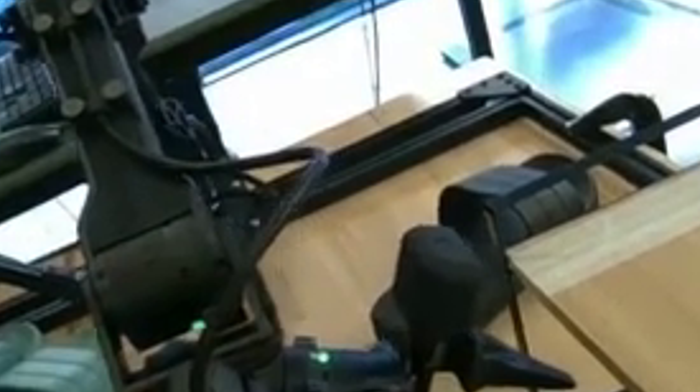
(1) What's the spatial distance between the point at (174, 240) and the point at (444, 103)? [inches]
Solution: 26.5 inches
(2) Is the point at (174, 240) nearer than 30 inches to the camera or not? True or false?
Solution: True
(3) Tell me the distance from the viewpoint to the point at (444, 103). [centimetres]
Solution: 98.3 centimetres
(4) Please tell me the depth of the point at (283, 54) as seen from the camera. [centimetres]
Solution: 363.1 centimetres
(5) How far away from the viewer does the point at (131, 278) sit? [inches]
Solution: 13.3 inches
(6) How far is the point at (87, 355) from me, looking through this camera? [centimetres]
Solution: 70.1 centimetres
